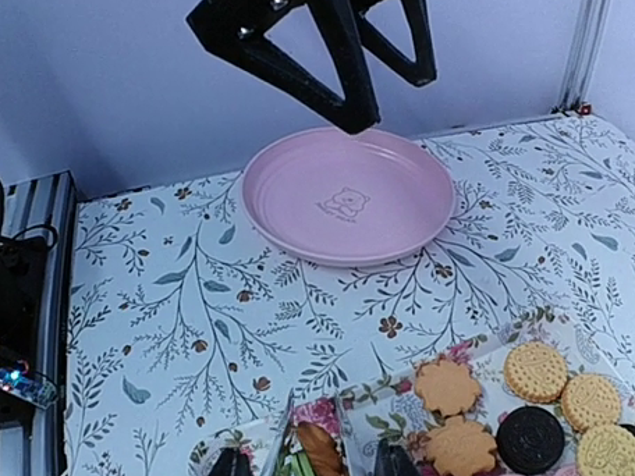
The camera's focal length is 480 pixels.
Would it be wrong to say the gripper is to the left of the tan flower-shaped cookie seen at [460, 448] in the wrist camera image?
Answer: no
Should a planner that only sees the right half of the picture be able to grasp the tan flower-shaped cookie?
Answer: yes
